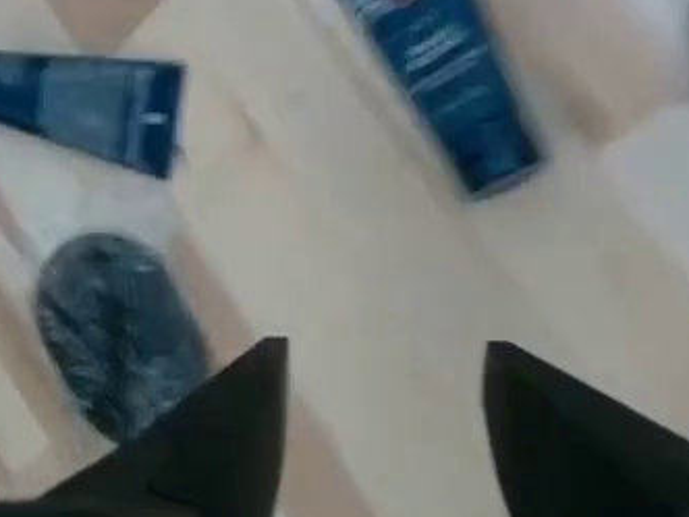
How far away from the viewer does the spot at 368,316 sit? Measure in cm. Digits only.
=> 25.1
How far is the spot at 84,9 from where the picture was taken? Measure in cm. Digits only.
=> 27.6
please estimate depth for the spot at 470,204
Measure in cm. Digits only.
=> 23.3
Compute the depth of the spot at 252,397 in camera coordinates. Measure in cm. Digits only.
=> 8.1
Camera-to-spot at 362,231 range? Measure in cm. Digits only.
=> 24.8
Tell me the distance between the camera and the spot at 683,206. Measure in cm. Digits only.
=> 21.1
